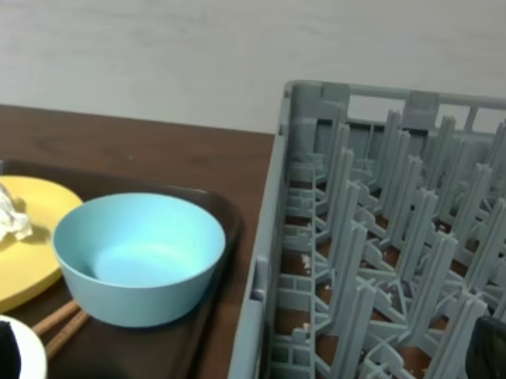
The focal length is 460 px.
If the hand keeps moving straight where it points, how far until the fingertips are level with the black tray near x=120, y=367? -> 14.1 centimeters forward.
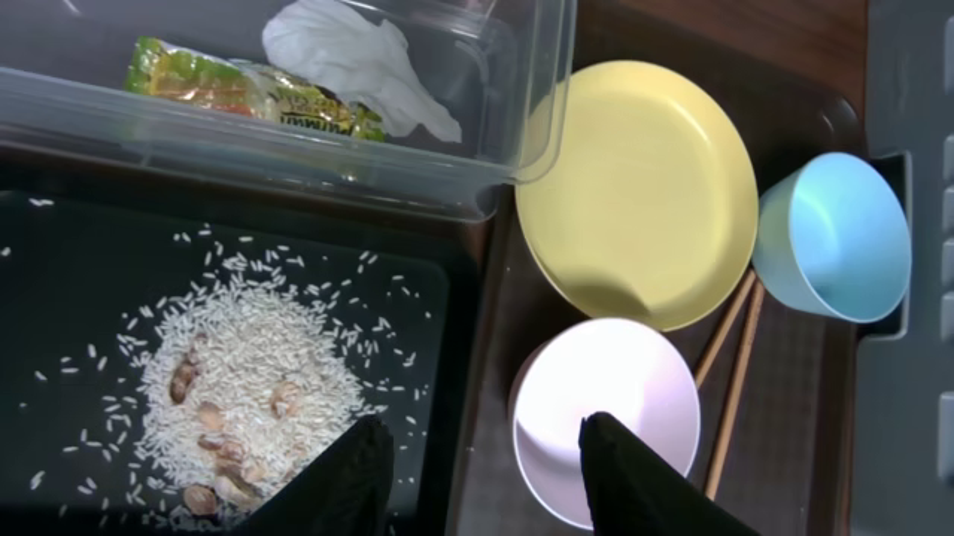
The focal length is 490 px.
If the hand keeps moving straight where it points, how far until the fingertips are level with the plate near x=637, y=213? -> 25.3 centimeters forward.
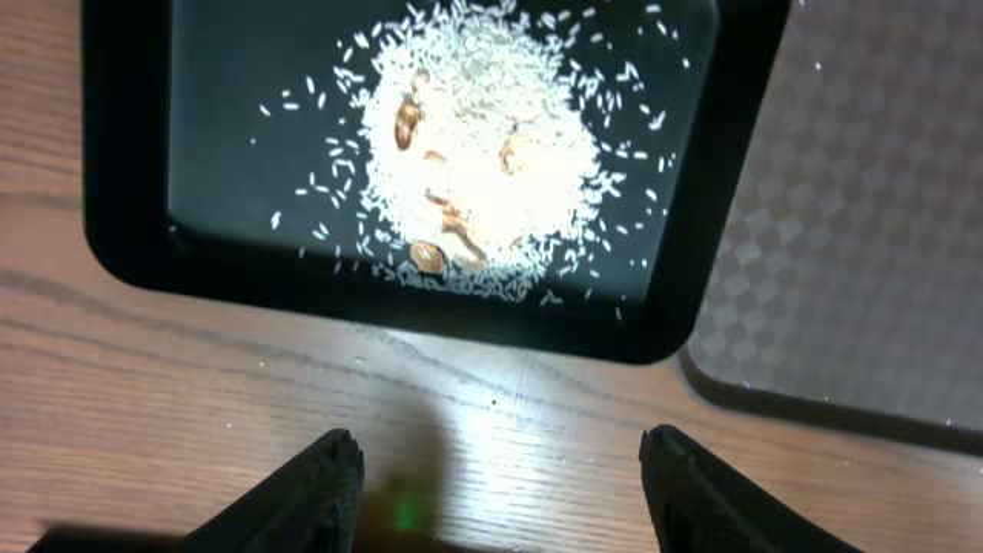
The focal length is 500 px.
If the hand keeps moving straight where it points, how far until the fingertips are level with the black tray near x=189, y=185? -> 16.5 centimeters forward.
